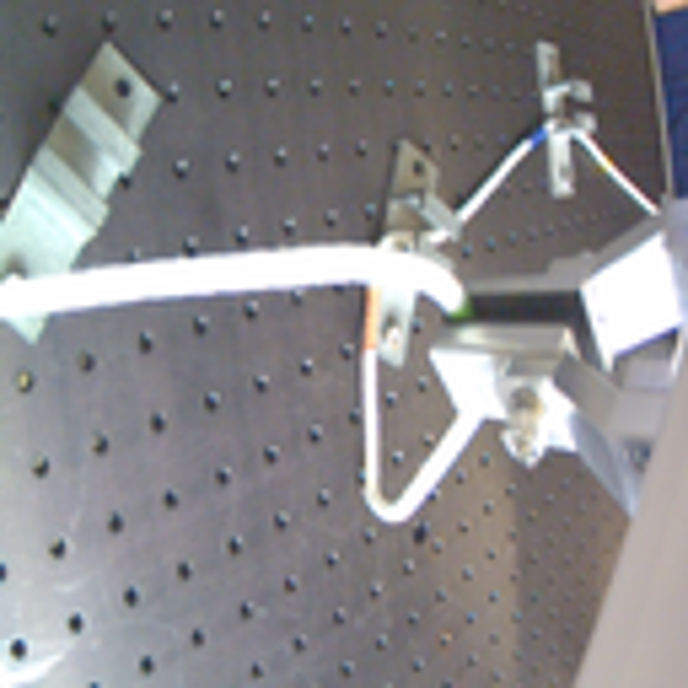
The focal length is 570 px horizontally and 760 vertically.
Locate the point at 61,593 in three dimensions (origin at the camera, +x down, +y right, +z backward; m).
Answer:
(0.072, -0.110, -0.200)

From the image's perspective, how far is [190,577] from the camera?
235 mm

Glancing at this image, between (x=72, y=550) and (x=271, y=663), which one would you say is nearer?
(x=72, y=550)

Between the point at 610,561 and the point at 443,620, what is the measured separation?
0.806 ft

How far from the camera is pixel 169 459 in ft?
0.74

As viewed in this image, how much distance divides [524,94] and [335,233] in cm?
19.5

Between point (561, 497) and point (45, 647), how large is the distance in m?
0.37

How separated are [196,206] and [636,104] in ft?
1.60

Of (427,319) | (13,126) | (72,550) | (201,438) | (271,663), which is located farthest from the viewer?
(427,319)

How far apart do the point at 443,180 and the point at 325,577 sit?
181mm

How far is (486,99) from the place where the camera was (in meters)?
0.35

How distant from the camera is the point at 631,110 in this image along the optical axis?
0.51m

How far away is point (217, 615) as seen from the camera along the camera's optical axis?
9.58 inches

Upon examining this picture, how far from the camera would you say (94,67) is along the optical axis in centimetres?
19.8

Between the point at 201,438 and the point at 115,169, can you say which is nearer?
the point at 115,169

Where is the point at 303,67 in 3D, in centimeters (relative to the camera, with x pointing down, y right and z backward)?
(-10.2, -1.8, -26.4)

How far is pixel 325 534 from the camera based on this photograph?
11.00 inches

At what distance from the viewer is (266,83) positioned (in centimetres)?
25.1

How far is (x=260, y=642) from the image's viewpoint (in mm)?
258

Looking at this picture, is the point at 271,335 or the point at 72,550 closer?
the point at 72,550

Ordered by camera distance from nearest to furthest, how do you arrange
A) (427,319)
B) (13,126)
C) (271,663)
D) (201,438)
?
(13,126), (201,438), (271,663), (427,319)

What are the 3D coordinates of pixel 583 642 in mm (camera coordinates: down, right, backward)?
(199, 219, -463)

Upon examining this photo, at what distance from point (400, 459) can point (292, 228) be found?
11.1 centimetres
